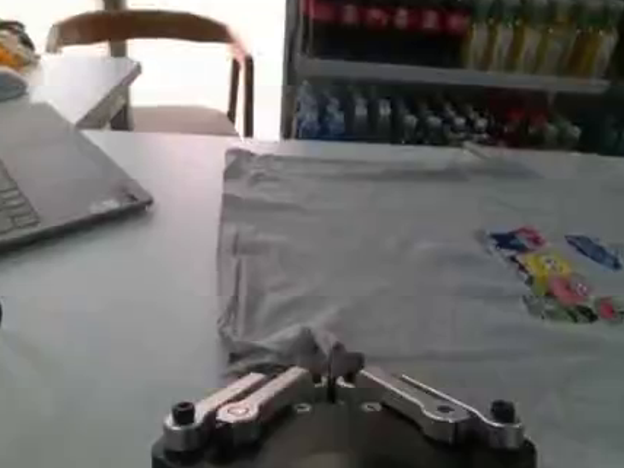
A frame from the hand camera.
the surface at (219, 178) compared to the cloth at (301, 343), nearer	the cloth at (301, 343)
the surface at (282, 263) compared to the surface at (478, 63), nearer	the surface at (282, 263)
the surface at (487, 150) compared to the surface at (83, 164), nearer	the surface at (83, 164)
the surface at (134, 343) compared to the surface at (219, 285), nearer	the surface at (134, 343)
true distance the surface at (83, 164) to the cloth at (301, 343)	0.35 m
